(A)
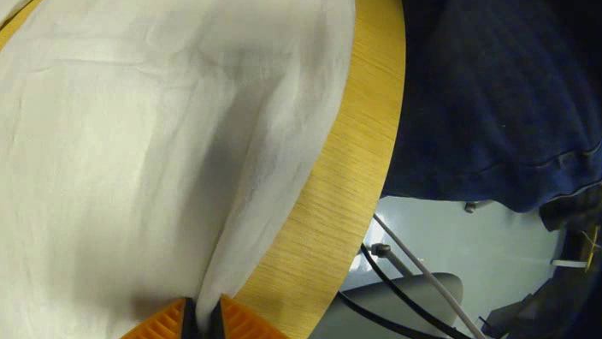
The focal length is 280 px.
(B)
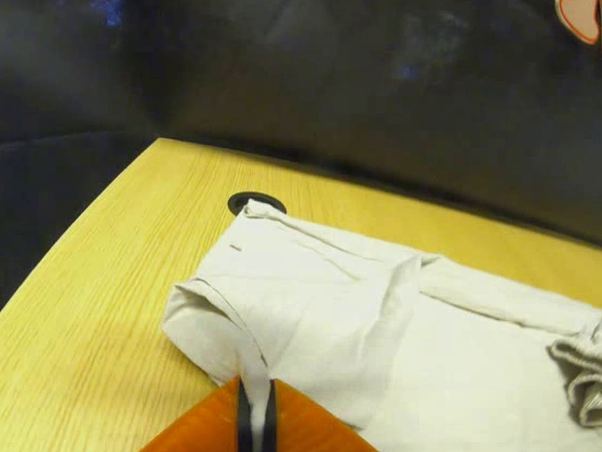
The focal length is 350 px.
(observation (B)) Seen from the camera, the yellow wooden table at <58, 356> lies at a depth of 0.091 m.
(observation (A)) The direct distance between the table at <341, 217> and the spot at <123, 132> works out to 0.122 m.
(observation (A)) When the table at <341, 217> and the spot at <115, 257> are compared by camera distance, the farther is the table at <341, 217>.
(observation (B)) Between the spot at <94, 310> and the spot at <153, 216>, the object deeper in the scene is the spot at <153, 216>.
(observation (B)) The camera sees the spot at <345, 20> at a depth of 0.170 m.
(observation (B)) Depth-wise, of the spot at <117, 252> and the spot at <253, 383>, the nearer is the spot at <253, 383>.
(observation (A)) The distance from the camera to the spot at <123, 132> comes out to 0.112 m.
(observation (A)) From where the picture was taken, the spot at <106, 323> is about 0.093 m away.
